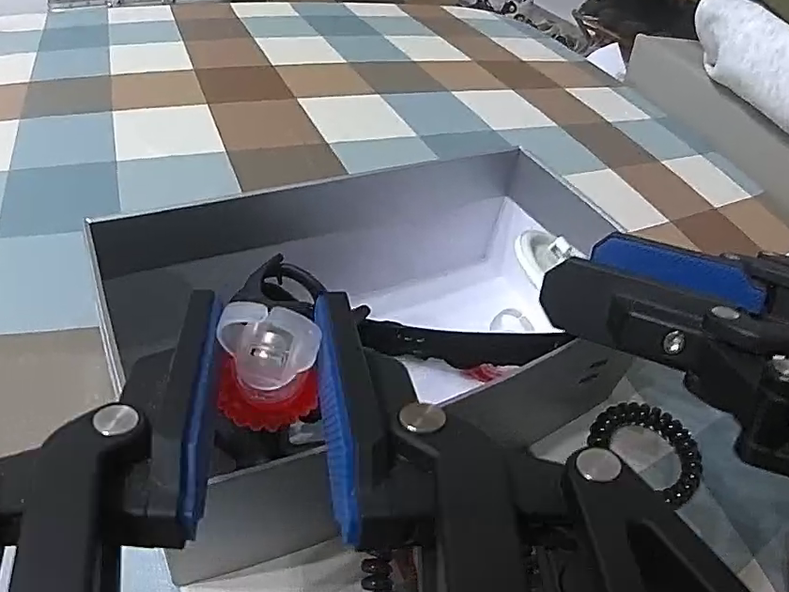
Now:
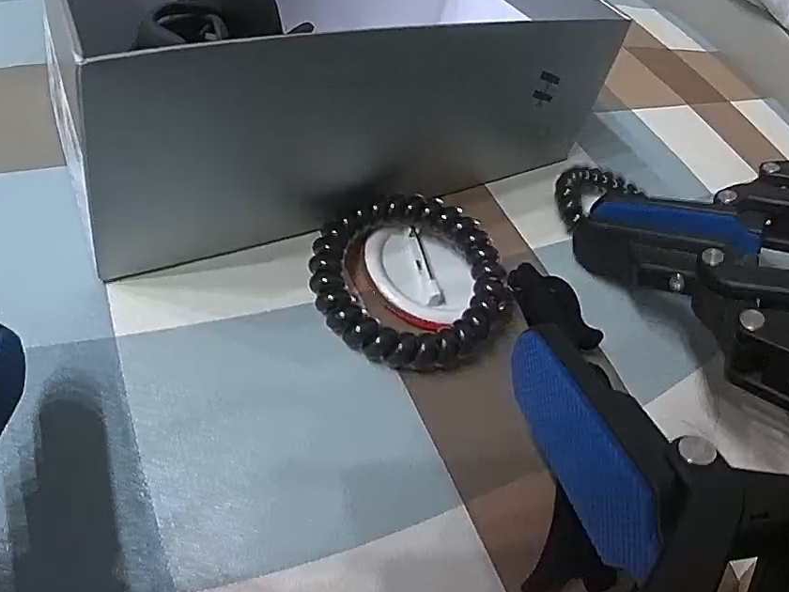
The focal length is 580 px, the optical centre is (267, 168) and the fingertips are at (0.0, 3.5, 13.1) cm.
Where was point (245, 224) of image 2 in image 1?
[304, 529]
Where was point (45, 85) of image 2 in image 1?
[100, 356]
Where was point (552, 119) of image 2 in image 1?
[596, 388]
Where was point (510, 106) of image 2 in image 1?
[557, 385]
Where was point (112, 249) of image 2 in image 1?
[183, 560]
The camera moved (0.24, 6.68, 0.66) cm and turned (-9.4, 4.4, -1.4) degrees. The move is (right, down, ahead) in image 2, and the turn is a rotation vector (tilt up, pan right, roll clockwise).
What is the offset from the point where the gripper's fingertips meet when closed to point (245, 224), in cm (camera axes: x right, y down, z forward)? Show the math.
Same point in image 1: (304, 529)
Lens distortion: too large to triangulate
Depth: about 15.1 cm
Right of the camera = (x - centre x) * depth / focal length = (245 - 267) * 15.1 / 580 = -0.6 cm
Down from the camera = (y - centre y) * depth / focal length = (224 - 168) * 15.1 / 580 = 1.5 cm
Offset = (right, down, depth) - fingertips = (-0.6, 1.5, 15.1) - (0.0, 3.5, 13.1) = (-0.6, -2.0, 2.0) cm
If I closed now, would that point be between the fingertips? no
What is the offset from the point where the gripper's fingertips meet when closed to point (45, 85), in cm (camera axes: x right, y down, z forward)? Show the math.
Same point in image 1: (100, 356)
Lens distortion: too large to triangulate
Depth: about 20.3 cm
Right of the camera: about -8.3 cm
Down from the camera: about -3.1 cm
Offset = (right, down, depth) - fingertips = (-8.3, -3.1, 20.3) - (0.0, 3.5, 13.1) = (-8.3, -6.6, 7.2) cm
If I closed now, would that point be between the fingertips? no
